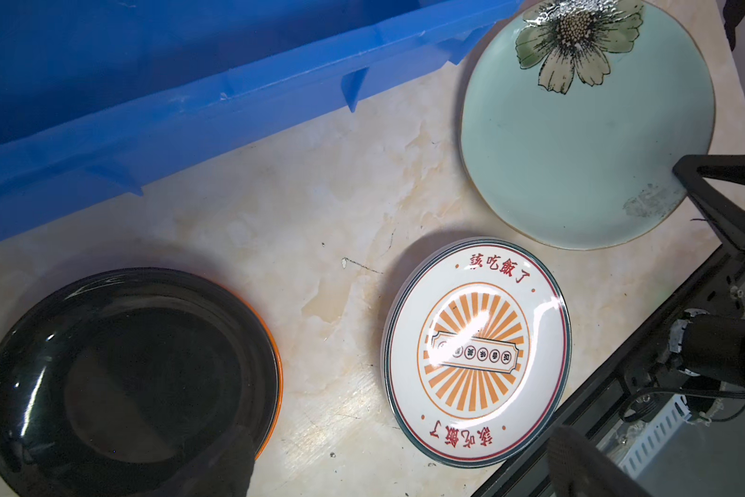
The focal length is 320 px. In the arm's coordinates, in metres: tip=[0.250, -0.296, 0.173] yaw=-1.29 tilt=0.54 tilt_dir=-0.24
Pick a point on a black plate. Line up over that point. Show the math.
Black plate: pixel (141, 361)
Going straight down, the gripper lands at: (333, 339)
Offset right in the image ≈ -0.126 m
Offset up in the image ≈ -0.004 m
Image right, in the arm's axes = (cos(yaw), sin(yaw)) = (cos(-1.29), sin(-1.29)) = (0.277, -0.961)
Image up, in the arm's axes = (-sin(yaw), cos(yaw)) = (0.961, 0.277)
Move = offset right × image right + offset up × image up = -0.126 × (0.277, -0.961) + (-0.004) × (0.961, 0.277) = (-0.039, 0.120) m
New position = tip + move = (0.250, -0.296) + (-0.039, 0.120) = (0.211, -0.176) m
Length of the move = √((-0.039)² + 0.120²) = 0.126 m
Lined up before the move (within 0.02 m)? 0.126 ≥ 0.02, so no
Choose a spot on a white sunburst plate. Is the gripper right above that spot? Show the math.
White sunburst plate: pixel (475, 349)
Going straight down, the gripper lands at: (333, 339)
Offset right in the image ≈ 0.125 m
Offset up in the image ≈ -0.016 m
Image right, in the arm's axes = (cos(yaw), sin(yaw)) = (cos(-1.29), sin(-1.29)) = (0.277, -0.961)
Image up, in the arm's axes = (-sin(yaw), cos(yaw)) = (0.961, 0.277)
Move = offset right × image right + offset up × image up = 0.125 × (0.277, -0.961) + (-0.016) × (0.961, 0.277) = (0.019, -0.125) m
New position = tip + move = (0.250, -0.296) + (0.019, -0.125) = (0.269, -0.421) m
Length of the move = √(0.019² + (-0.125)²) = 0.126 m
Lined up (within 0.02 m)? 0.126 ≥ 0.02, so no
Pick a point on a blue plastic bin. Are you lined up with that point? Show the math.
Blue plastic bin: pixel (94, 95)
Going straight down, the gripper lands at: (333, 339)
Offset right in the image ≈ -0.148 m
Offset up in the image ≈ 0.154 m
Image right, in the arm's axes = (cos(yaw), sin(yaw)) = (cos(-1.29), sin(-1.29)) = (0.277, -0.961)
Image up, in the arm's axes = (-sin(yaw), cos(yaw)) = (0.961, 0.277)
Move = offset right × image right + offset up × image up = -0.148 × (0.277, -0.961) + 0.154 × (0.961, 0.277) = (0.107, 0.185) m
New position = tip + move = (0.250, -0.296) + (0.107, 0.185) = (0.357, -0.111) m
Length of the move = √(0.107² + 0.185²) = 0.214 m
Lined up (within 0.02 m)? 0.214 ≥ 0.02, so no
